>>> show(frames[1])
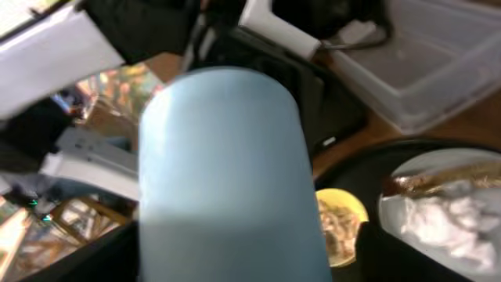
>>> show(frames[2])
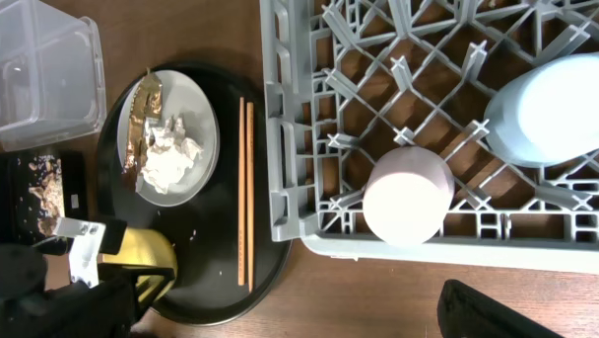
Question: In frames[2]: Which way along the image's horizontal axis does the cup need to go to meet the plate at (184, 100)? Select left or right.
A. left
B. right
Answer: A

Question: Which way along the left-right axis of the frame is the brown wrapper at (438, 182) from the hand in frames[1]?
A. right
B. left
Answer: A

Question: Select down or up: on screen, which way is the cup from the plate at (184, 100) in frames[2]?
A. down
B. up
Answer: A

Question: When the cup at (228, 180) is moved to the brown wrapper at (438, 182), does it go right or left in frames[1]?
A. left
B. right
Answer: B

